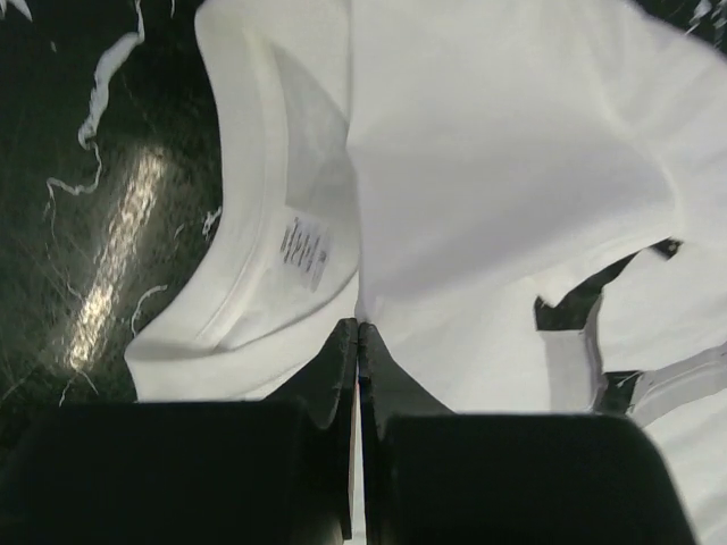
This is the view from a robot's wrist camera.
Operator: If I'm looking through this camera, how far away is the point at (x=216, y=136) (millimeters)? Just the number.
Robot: 190
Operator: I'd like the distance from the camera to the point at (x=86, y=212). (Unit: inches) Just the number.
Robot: 7.3
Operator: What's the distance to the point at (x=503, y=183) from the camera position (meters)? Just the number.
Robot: 0.230
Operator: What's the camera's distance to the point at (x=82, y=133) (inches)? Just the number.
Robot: 7.0
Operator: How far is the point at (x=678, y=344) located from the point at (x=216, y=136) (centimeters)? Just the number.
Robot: 31.2
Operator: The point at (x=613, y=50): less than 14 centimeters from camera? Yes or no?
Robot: No.
